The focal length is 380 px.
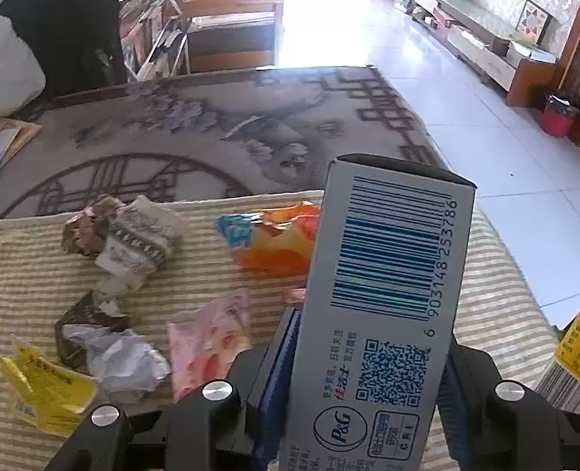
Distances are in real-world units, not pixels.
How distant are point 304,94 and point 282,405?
583 mm

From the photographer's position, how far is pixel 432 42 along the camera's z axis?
9.428ft

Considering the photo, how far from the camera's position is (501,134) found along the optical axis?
1909 mm

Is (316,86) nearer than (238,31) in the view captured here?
Yes

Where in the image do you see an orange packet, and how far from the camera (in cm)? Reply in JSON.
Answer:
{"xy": [280, 236], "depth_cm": 31.7}

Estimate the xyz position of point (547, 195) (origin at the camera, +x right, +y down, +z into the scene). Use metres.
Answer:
(1.243, -0.197, 1.555)

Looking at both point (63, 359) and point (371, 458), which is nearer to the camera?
point (371, 458)

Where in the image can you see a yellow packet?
(46, 386)

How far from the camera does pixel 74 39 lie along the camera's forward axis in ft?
2.224

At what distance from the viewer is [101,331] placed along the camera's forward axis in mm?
270

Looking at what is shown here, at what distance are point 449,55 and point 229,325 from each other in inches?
124.26

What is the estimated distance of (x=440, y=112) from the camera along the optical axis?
6.638 feet

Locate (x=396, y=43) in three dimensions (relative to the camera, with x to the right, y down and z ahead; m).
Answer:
(0.823, -1.600, 2.800)

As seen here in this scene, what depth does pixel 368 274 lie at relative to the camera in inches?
3.40

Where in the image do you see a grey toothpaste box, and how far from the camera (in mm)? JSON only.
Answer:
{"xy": [376, 342], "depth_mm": 85}

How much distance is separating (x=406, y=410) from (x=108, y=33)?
39.03 inches

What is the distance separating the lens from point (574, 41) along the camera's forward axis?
1.713 meters

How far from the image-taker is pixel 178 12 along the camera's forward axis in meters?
1.577

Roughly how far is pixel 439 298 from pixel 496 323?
292 mm

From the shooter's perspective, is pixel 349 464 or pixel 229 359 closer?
pixel 349 464
